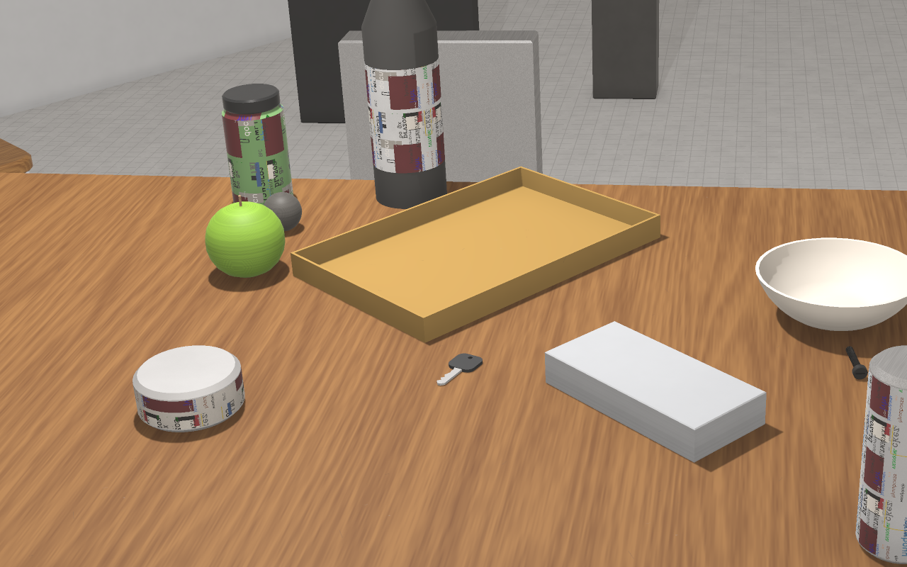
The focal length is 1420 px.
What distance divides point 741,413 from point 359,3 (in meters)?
3.013

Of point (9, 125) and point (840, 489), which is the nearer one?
point (840, 489)

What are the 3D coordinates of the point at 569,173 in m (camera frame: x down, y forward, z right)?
(-0.280, 3.614, 0.294)

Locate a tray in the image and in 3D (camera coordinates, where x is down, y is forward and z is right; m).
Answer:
[473,251], at (-0.031, 1.371, 0.019)

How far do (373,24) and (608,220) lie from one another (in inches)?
11.99

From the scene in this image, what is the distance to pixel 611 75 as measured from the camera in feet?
13.416

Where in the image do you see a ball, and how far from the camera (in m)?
(285, 209), 1.424 m

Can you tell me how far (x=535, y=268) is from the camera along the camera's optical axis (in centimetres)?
127.8

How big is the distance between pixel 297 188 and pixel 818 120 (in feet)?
8.538

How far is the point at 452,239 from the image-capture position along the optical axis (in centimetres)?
140.0

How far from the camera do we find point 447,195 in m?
1.449

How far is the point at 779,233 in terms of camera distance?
1.375 metres

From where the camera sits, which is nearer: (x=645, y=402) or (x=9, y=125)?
(x=645, y=402)

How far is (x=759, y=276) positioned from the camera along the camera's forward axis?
119.9 cm

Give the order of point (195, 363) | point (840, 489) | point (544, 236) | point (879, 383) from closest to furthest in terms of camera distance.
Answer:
point (879, 383), point (840, 489), point (195, 363), point (544, 236)

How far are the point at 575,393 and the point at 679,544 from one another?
20.1 centimetres

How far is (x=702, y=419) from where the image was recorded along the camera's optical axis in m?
1.023

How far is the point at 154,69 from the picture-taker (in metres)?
4.589

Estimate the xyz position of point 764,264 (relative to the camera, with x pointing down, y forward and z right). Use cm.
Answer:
(-1.6, 123.1, 26.9)
